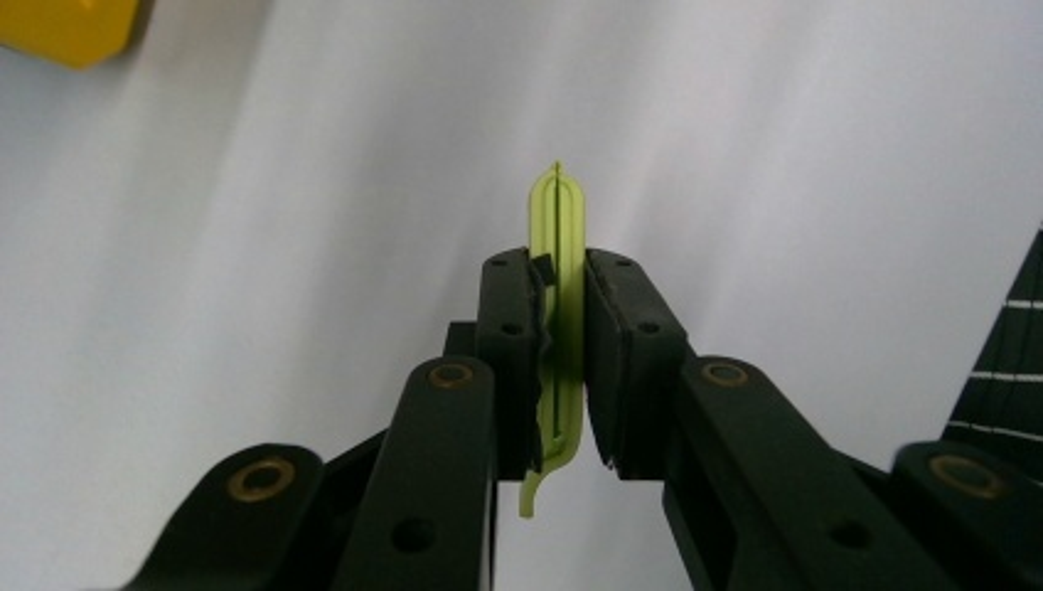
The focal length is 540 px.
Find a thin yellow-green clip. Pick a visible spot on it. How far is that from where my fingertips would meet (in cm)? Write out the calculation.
Where the fingertips would meet: pixel (569, 305), depth ≈ 11.2 cm
Thin yellow-green clip: pixel (557, 321), depth ≈ 10.0 cm
Forward = object depth - fingertip depth = 10.0 - 11.2 = -1.2 cm
Right of the fingertips ≈ -0.3 cm
Down from the fingertips ≈ 0.3 cm
Straight-line distance = √(forward² + right² + down²) = √((-1.2)² + (-0.3)² + 0.3²) = 1.3 cm
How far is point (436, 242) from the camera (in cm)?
16.4
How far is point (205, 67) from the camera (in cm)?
16.5
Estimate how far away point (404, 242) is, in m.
0.16
